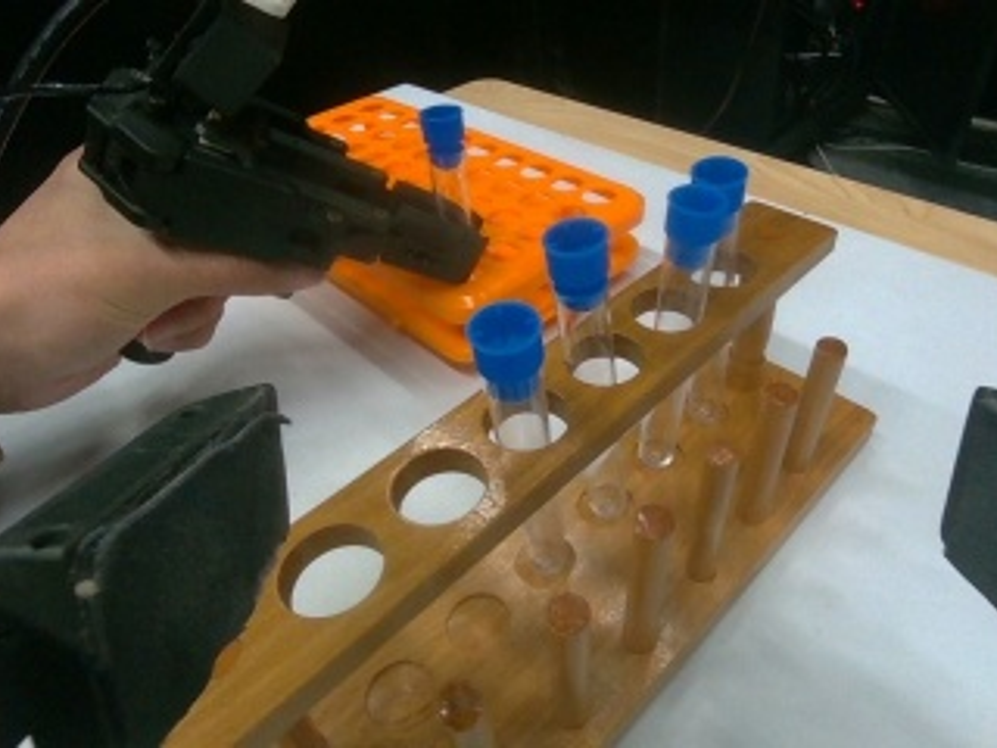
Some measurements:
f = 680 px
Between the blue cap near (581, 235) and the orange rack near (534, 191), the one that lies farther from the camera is the orange rack.
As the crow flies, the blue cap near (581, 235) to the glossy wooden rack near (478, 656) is 12.6 cm.
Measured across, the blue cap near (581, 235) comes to 1.4 cm.
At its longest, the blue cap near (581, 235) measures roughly 2.2 cm.
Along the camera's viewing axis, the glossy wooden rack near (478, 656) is 20.1 cm out.
